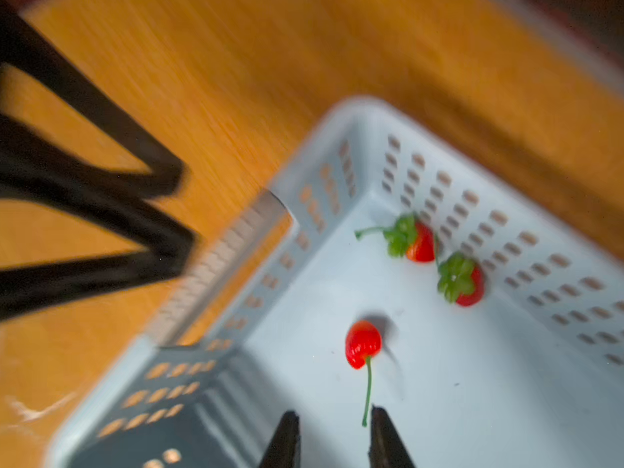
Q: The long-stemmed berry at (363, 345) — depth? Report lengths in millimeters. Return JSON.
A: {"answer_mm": 201}
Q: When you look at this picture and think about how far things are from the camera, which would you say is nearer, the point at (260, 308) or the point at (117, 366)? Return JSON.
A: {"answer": "point at (117, 366)"}
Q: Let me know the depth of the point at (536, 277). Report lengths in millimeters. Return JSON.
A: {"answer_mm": 171}
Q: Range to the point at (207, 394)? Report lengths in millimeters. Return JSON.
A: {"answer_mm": 219}
